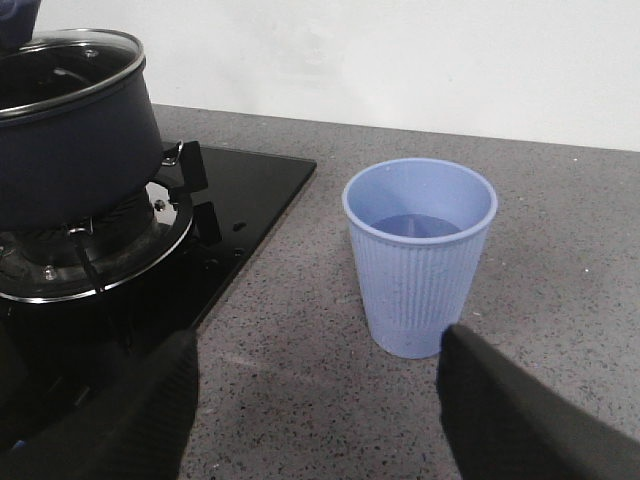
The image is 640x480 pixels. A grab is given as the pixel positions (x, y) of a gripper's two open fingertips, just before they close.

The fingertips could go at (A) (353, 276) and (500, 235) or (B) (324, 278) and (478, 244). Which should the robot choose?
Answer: A

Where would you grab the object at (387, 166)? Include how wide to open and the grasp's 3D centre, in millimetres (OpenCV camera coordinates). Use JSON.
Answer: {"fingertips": [[339, 261], [488, 242]], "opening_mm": 90, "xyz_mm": [54, 13, 292]}

